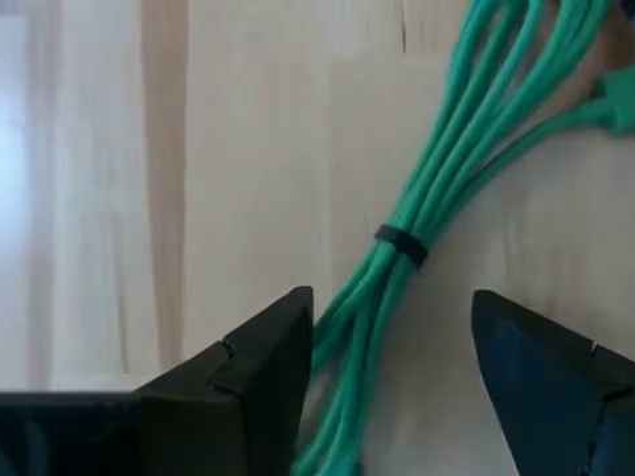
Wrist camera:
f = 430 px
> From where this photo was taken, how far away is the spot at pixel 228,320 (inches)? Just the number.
5.0
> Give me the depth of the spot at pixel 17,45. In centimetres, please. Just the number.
15.6
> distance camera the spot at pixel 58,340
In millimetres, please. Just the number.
141
